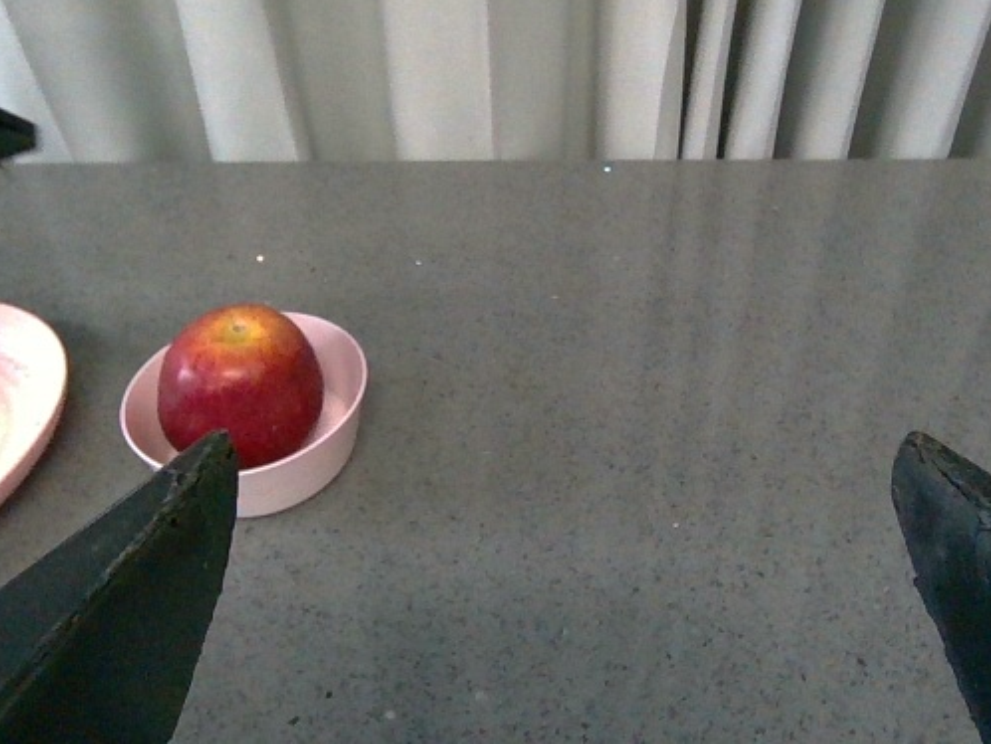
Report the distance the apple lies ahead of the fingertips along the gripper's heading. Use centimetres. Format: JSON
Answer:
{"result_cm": 21.6}
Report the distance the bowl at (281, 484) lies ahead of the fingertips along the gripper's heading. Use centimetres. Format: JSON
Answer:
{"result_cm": 19.2}
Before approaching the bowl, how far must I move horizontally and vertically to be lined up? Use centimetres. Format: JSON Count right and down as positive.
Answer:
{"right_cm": -11.0, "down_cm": 19.7}
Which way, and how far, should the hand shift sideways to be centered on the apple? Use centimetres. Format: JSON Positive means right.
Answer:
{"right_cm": -12.8}
